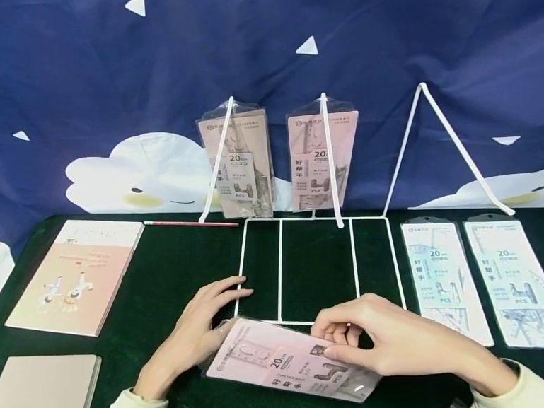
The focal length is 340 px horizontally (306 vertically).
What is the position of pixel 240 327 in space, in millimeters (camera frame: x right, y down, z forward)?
(-33, 144, 349)

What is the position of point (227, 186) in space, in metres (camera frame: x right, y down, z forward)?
(-0.069, -0.029, 0.519)

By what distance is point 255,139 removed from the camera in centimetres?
44.9

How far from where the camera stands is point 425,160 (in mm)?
495

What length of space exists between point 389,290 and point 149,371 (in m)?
0.37

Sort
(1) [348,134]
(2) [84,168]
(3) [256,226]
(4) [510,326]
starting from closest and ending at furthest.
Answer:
(1) [348,134] → (4) [510,326] → (2) [84,168] → (3) [256,226]

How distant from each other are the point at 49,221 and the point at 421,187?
0.74 metres

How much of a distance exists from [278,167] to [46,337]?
0.49 meters

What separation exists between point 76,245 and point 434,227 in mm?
664

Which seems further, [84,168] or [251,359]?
[84,168]

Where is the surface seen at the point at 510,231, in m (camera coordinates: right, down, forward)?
(0.393, 0.050, 0.574)

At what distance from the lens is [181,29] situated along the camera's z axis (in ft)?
1.14

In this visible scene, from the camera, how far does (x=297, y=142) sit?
0.45 meters

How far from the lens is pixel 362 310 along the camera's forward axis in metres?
0.35

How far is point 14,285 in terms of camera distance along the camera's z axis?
610 millimetres

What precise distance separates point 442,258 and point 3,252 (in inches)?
31.01

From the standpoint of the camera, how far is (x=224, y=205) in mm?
562

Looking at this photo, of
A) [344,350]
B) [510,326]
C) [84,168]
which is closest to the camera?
[344,350]

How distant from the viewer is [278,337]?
359 millimetres

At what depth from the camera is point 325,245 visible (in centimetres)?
59.7

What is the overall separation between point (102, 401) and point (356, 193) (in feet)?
1.74

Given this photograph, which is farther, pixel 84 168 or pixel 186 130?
pixel 84 168
